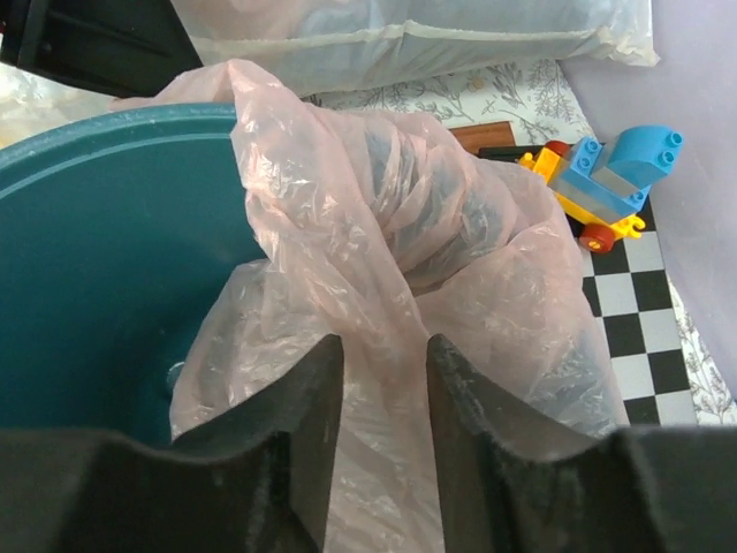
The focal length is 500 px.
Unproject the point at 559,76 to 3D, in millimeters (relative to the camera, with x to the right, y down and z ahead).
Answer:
(195, -204, 501)

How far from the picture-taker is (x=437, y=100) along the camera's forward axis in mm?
478

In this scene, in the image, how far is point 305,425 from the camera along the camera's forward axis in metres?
0.084

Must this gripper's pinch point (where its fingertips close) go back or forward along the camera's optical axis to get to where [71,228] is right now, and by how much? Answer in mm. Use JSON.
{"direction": "forward", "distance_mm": 26}

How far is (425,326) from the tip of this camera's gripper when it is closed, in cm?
1.7

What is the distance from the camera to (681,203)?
439 millimetres

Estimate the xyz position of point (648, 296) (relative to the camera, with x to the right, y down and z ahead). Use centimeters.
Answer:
(24.7, 1.8, 42.7)

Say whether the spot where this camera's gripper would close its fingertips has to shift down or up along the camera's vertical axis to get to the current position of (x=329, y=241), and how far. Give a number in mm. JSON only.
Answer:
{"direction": "up", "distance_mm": 29}

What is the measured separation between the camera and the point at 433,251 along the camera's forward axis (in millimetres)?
158

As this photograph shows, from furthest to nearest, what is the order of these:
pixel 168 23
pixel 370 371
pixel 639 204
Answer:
pixel 639 204 > pixel 168 23 > pixel 370 371

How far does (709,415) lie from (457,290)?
0.436 meters

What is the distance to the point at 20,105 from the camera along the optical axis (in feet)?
0.908

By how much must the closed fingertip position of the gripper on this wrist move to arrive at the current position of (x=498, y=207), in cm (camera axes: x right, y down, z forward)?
(3.7, -4.2, 1.0)

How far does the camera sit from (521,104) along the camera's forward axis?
488 mm

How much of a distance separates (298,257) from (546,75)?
46.0cm

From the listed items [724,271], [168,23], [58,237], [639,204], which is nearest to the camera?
[58,237]

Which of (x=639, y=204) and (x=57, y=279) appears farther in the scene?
(x=639, y=204)

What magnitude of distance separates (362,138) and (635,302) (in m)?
0.365

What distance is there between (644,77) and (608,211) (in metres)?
0.132

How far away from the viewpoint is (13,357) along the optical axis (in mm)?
200

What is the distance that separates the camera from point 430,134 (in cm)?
16.6

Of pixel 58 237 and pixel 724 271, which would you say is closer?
pixel 58 237

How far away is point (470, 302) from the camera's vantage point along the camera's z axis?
15.6 centimetres

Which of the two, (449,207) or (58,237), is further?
(58,237)

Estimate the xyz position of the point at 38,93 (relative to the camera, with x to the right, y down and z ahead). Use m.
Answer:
(-0.178, -0.099, 0.275)

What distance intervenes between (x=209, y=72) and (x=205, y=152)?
0.027 m

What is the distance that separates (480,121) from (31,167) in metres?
0.408
